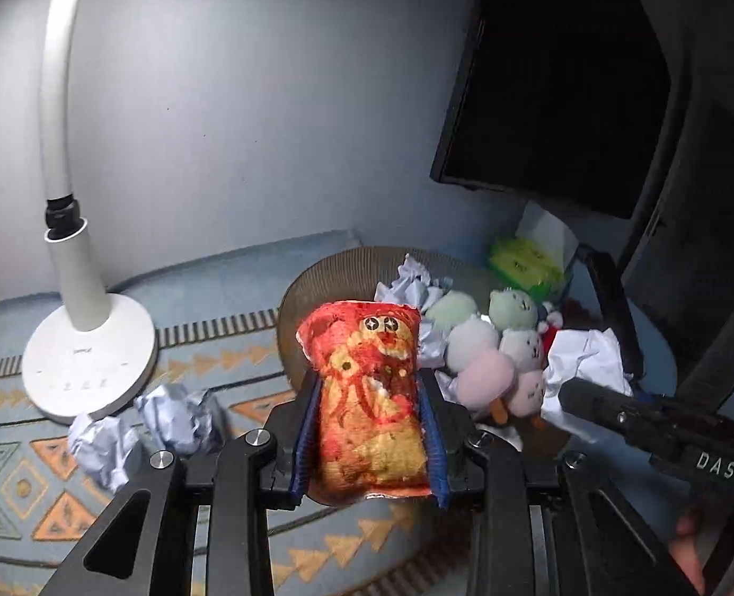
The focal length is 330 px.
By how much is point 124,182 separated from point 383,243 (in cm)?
36.7

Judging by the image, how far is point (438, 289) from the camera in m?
0.324

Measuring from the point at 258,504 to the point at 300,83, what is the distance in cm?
35.9

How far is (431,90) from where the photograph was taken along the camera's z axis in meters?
0.364

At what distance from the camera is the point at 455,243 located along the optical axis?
58.0 centimetres

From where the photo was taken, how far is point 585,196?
0.505m

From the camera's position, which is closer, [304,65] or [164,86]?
[164,86]

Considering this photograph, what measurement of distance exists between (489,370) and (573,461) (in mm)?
181

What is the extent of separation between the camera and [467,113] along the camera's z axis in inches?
11.23

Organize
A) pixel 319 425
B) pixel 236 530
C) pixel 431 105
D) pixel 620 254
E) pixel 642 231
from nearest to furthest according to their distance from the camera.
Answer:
pixel 236 530 < pixel 319 425 < pixel 431 105 < pixel 642 231 < pixel 620 254

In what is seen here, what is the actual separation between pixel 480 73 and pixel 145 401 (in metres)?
0.403

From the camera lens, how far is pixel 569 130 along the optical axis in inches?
14.37

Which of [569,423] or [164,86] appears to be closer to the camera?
[569,423]

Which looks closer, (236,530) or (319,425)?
(236,530)

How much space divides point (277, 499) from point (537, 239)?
1.861ft

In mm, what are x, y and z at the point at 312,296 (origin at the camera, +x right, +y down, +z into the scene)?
(-49, -1, 296)

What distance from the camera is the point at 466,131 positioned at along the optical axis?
299 millimetres

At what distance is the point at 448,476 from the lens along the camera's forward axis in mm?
72

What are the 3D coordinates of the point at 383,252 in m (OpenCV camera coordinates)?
(0.019, -0.049, 0.356)

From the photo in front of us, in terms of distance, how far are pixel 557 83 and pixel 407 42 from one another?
0.651ft

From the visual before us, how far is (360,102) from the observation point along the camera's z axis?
13.17 inches

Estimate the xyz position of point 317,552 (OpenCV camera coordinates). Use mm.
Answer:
(-33, 169, 167)

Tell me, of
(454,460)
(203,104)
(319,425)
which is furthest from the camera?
(203,104)
